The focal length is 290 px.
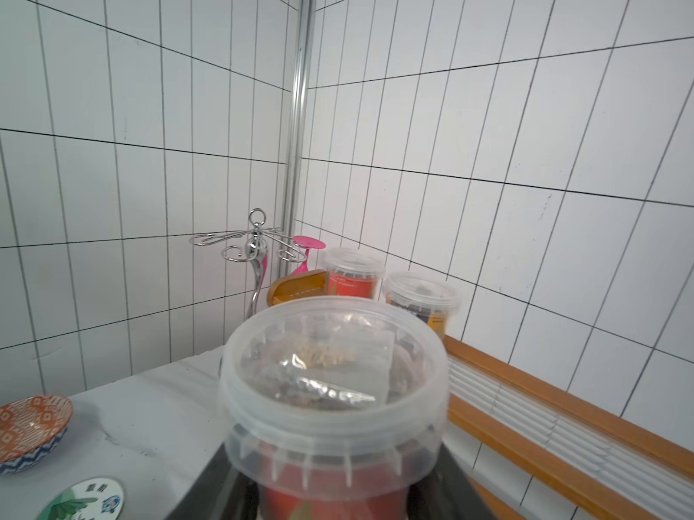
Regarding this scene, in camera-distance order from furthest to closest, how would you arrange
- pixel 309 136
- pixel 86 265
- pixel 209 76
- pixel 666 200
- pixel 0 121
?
pixel 309 136 > pixel 209 76 > pixel 86 265 > pixel 0 121 > pixel 666 200

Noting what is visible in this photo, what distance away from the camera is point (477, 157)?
48.6 cm

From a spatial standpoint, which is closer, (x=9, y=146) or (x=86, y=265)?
(x=9, y=146)

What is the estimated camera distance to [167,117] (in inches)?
22.20

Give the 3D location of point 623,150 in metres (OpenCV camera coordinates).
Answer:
(0.335, -0.125, 0.372)

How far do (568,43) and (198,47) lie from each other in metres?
0.630

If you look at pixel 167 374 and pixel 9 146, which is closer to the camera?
pixel 9 146

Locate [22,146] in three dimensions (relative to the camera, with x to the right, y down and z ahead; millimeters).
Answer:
(-511, -168, 431)

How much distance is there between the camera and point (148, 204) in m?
0.581

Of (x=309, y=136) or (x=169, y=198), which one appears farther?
(x=309, y=136)

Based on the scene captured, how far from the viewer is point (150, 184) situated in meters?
0.574

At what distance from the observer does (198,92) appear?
1.944 ft

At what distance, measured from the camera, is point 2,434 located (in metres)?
0.393

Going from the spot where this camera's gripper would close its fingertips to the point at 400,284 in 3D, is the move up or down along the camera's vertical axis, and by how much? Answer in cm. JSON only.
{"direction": "up", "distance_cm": 3.0}

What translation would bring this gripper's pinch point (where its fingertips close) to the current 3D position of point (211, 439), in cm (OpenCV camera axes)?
(-22.9, 23.6, 39.1)

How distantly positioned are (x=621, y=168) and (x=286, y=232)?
2.308 ft

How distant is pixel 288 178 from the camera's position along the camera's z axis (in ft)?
2.639

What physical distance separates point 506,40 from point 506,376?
17.44 inches

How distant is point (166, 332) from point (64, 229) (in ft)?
0.965

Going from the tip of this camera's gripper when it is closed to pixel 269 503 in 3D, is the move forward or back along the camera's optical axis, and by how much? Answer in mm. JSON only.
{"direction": "back", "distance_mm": 25}

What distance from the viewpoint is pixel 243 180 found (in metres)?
0.720

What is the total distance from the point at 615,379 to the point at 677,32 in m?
0.383

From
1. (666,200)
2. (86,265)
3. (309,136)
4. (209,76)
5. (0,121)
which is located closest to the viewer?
(666,200)

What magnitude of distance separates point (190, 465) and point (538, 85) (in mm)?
735

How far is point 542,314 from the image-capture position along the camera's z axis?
17.74 inches

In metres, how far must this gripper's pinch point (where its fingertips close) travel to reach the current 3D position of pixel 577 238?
0.455

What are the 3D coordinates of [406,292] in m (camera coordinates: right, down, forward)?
(0.051, 0.026, 0.256)
